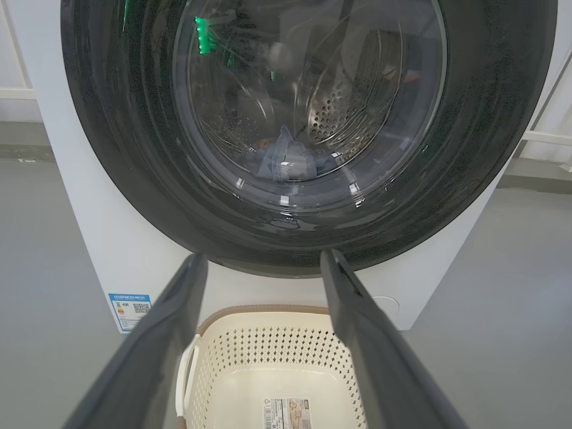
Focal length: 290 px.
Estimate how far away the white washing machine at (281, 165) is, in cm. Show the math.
True size ~ 51.6 cm
Edge pixels: (58, 165), (503, 165)
Size in the image = 503 - 58 = 445 px
Distance = focal length * true size / size in the image = 290 * 51.6 / 445 = 33.6 cm
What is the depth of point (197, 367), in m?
0.41
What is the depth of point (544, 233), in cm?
94.8
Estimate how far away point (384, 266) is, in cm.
47.2
